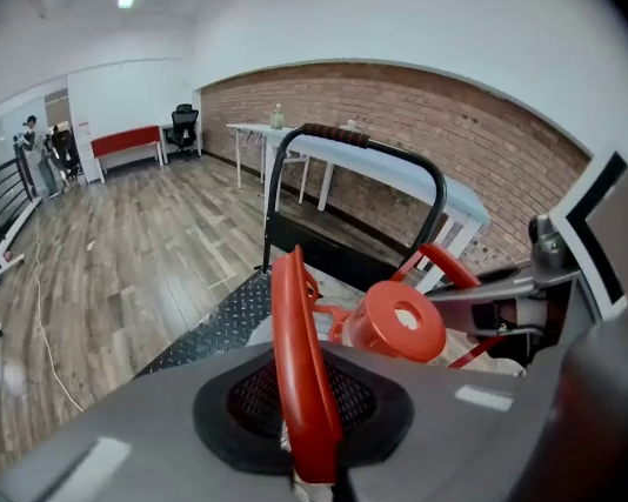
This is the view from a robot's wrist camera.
Point (171, 229) lies at roughly 115.6 centimeters from the camera.
Of point (386, 135) and point (171, 274), the one in front from the camera's view is point (171, 274).
Between point (321, 144) and point (167, 196), the one that comes first in depth is point (321, 144).
In the real scene, point (146, 279) and point (171, 229) are separated by 52.6 centimeters, point to point.
Measured from the camera, point (174, 360) is 43.8 centimeters away.
The actual distance between point (171, 274) and point (174, 360) is close to 62.3 centimeters.
The distance between the lens and point (146, 279) is 78.7 centimeters.
The distance of point (167, 196) from point (321, 144) is about 183.2 centimeters.
